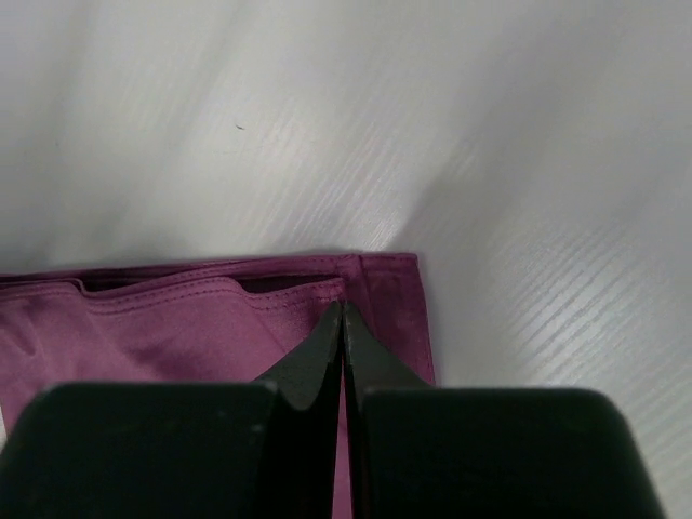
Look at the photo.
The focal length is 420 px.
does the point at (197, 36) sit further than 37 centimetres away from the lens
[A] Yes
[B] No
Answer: B
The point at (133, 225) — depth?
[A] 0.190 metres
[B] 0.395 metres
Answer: A
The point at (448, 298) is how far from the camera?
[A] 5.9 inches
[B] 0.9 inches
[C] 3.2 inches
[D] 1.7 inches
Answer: A
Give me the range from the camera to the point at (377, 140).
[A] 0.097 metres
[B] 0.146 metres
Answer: B
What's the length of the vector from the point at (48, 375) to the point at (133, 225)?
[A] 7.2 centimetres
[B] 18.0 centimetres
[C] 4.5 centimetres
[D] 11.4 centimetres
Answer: D
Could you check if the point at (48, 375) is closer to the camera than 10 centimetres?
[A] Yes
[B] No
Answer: B
